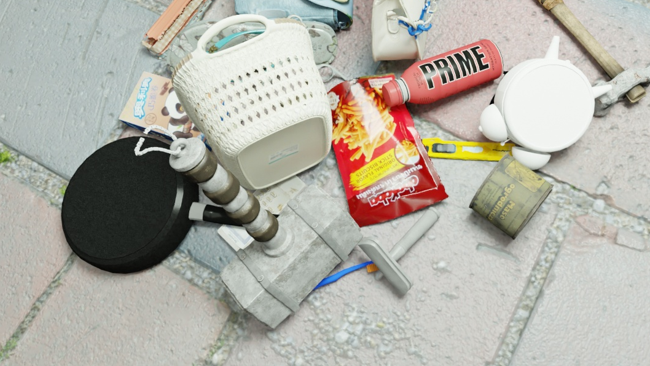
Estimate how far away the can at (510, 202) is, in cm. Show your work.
Opposite edges: (530, 169), (490, 222)
Physical size parallel to the image plane ≈ 8.8 cm
Size in pixels = √((530 − 490)² + (222 − 169)²) = 66 px
Focal length ≈ 560 px
Distance = focal length × physical size / size in pixels = 560 × 8.8 / 66 = 74.7 cm
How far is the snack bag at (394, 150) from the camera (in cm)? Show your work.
Opposite edges: (354, 79), (403, 215)
Physical size parallel to the image plane ≈ 21.0 cm
Size in pixels = √((403 − 354)² + (215 − 79)²) = 145 px
Distance = focal length × physical size / size in pixels = 560 × 21.0 / 145 = 81.1 cm
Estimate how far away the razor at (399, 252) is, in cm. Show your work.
Opposite edges: (372, 262), (436, 211)
Physical size parallel to the image plane ≈ 11.1 cm
Size in pixels = √((436 − 372)² + (262 − 211)²) = 82 px
Distance = focal length × physical size / size in pixels = 560 × 11.1 / 82 = 75.8 cm
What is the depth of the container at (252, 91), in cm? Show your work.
Opposite edges: (224, 18), (295, 176)
Physical size parallel to the image plane ≈ 22.8 cm
Size in pixels = √((295 − 224)² + (176 − 18)²) = 173 px
Distance = focal length × physical size / size in pixels = 560 × 22.8 / 173 = 73.8 cm
